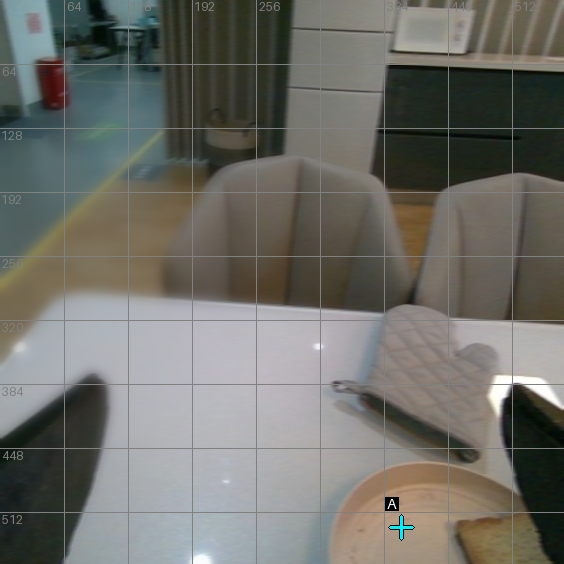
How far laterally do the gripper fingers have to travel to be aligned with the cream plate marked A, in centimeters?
Roughly 12.4 cm right.

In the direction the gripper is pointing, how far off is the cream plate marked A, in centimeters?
Looks like 19.4 cm.

